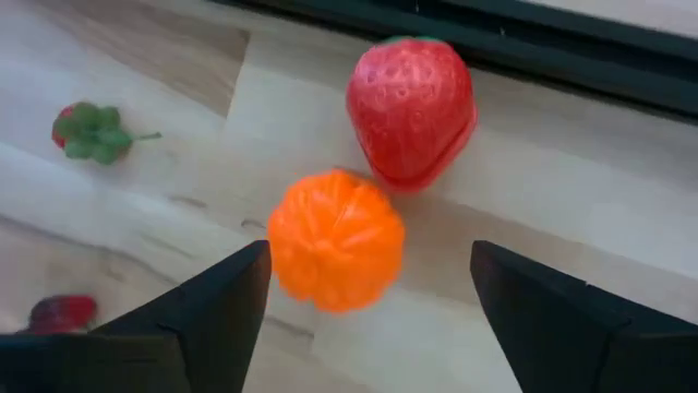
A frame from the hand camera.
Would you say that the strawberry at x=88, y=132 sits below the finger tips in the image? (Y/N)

N.

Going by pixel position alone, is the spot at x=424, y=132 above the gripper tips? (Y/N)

Y.

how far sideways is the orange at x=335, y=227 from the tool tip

For the orange at x=335, y=227: 0.6 inches to the left.

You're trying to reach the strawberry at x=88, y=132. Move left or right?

For the strawberry at x=88, y=132, it's left.

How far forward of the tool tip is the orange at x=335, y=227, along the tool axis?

About 0.4 inches.

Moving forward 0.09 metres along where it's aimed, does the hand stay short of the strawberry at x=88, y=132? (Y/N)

N

